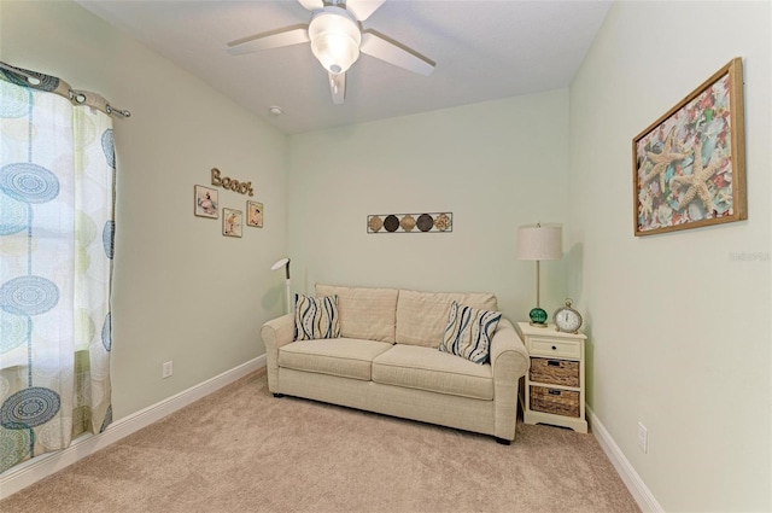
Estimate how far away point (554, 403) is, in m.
2.113
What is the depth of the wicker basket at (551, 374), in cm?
211.7
